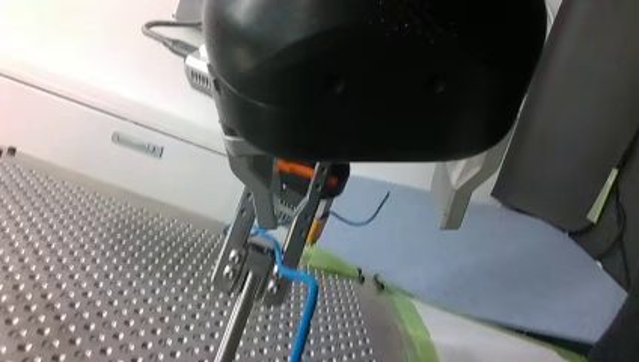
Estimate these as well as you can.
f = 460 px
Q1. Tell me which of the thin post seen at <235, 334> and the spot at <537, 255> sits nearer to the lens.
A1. thin post seen at <235, 334>

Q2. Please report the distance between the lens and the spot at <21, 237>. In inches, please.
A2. 15.5

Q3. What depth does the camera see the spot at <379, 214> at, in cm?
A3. 93.9

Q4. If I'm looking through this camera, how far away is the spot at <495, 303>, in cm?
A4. 74.5

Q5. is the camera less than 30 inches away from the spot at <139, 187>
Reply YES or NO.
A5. NO.

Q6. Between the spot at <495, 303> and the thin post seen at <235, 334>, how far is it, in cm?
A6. 64.2

